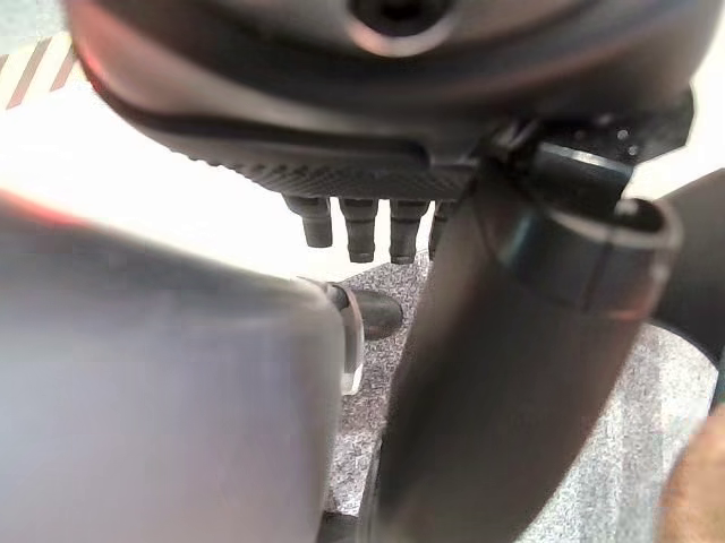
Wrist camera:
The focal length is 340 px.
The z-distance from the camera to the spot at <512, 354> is 6.2 cm.
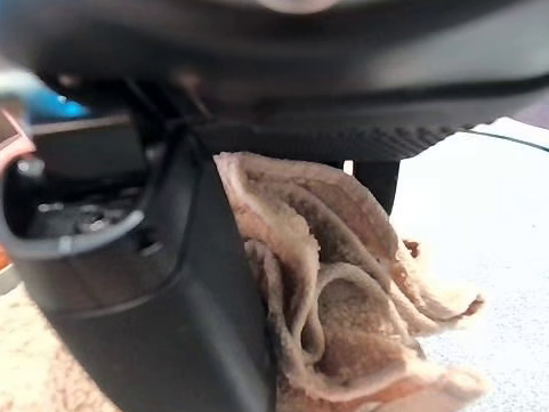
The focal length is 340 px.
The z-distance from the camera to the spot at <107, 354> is 6.2 cm.
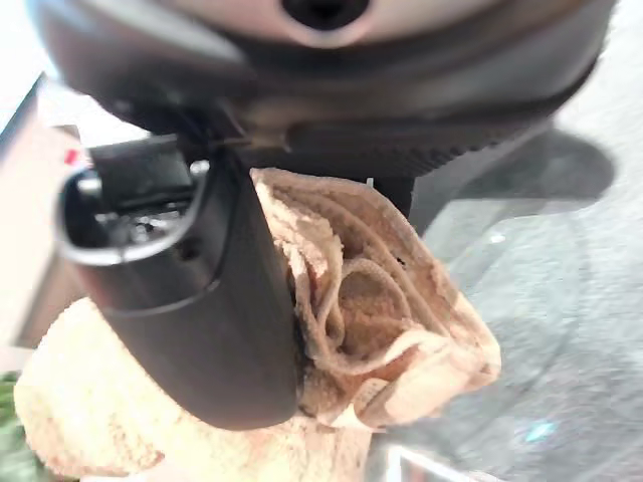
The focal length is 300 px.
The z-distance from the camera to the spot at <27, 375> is 11.8 cm.
